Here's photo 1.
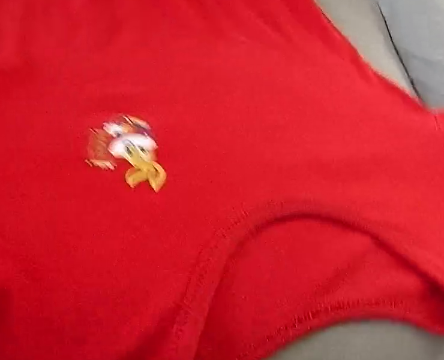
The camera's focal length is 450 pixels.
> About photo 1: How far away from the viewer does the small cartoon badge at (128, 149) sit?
around 22.4 cm
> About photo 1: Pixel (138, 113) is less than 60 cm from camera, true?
yes
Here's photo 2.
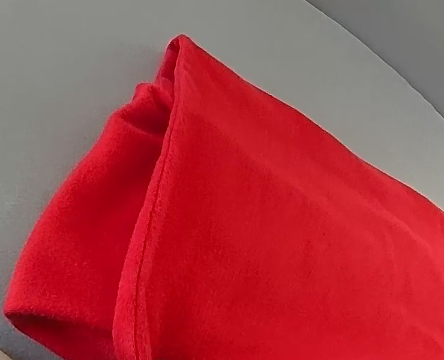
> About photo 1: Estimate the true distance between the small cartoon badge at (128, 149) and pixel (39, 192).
around 5.5 cm
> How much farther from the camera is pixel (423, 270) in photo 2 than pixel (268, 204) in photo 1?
7.5 cm
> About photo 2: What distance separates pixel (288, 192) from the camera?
around 24.7 cm
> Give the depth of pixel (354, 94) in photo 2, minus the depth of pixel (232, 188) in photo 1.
23.5 cm
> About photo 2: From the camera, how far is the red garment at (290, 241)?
around 22.5 cm
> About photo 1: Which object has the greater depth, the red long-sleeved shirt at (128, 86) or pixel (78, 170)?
the red long-sleeved shirt at (128, 86)
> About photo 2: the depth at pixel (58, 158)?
around 19.8 cm
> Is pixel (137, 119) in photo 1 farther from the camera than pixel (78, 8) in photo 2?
no
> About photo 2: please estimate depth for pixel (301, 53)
around 44.4 cm
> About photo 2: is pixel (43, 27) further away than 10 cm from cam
yes
